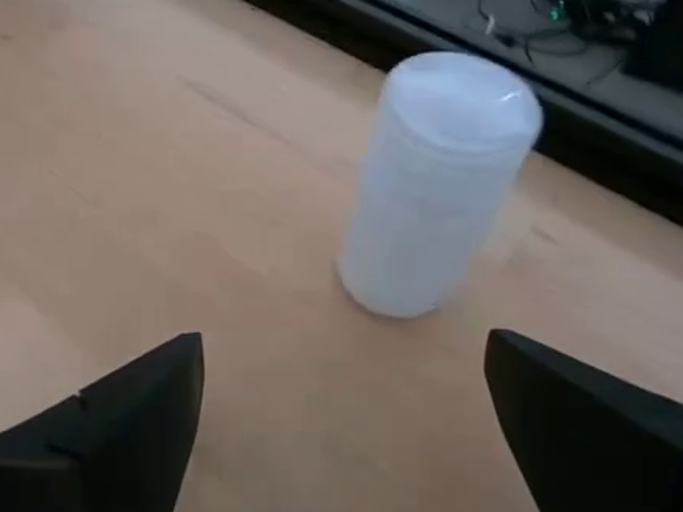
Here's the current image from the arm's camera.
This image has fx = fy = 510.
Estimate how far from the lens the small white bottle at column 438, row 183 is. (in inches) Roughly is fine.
4 in
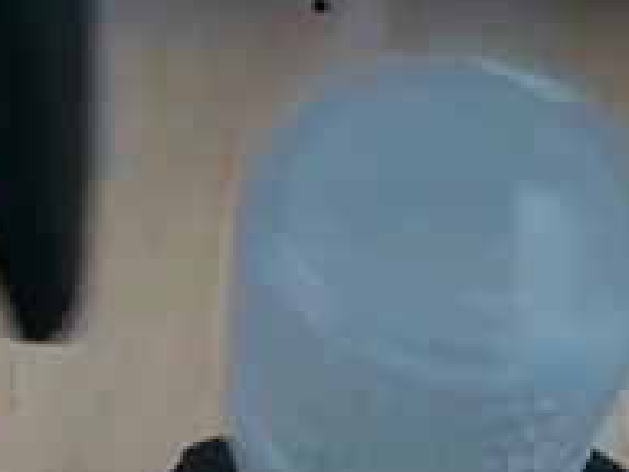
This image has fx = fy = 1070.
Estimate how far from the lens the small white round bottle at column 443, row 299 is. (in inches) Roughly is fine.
3 in
